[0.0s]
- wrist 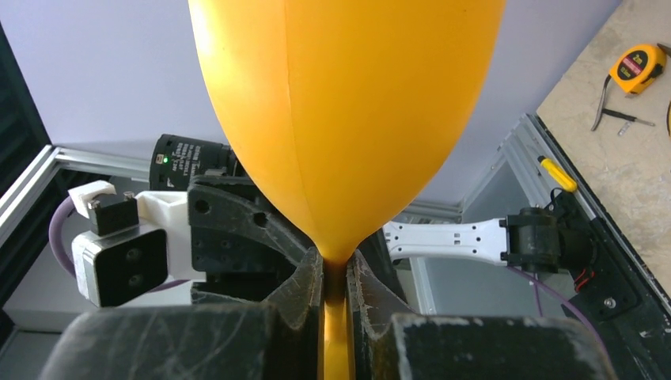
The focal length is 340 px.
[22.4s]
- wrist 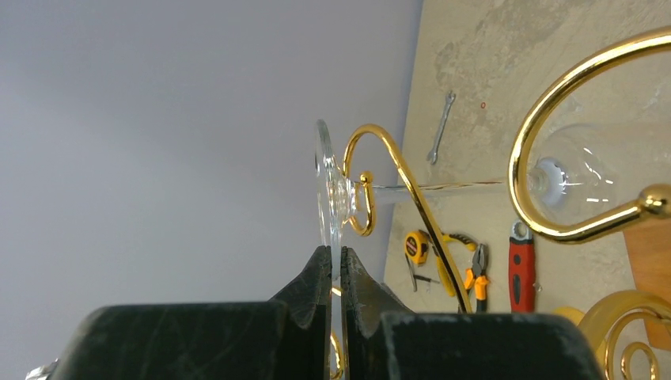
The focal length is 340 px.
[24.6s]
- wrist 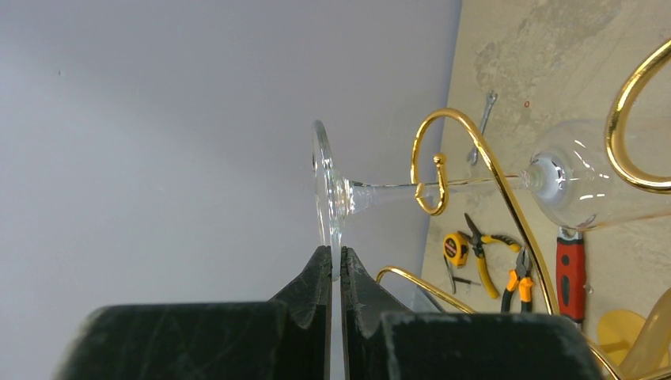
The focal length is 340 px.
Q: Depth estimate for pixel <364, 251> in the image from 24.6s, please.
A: approx. 789 mm
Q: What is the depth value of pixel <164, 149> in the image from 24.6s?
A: approx. 612 mm
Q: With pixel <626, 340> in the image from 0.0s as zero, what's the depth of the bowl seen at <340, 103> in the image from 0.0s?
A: approx. -375 mm
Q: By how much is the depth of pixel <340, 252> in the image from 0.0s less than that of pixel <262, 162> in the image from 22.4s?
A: 562 mm
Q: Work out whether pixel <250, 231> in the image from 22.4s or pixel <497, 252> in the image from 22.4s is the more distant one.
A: pixel <250, 231> in the image from 22.4s
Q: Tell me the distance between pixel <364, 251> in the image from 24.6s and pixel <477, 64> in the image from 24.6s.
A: approx. 449 mm
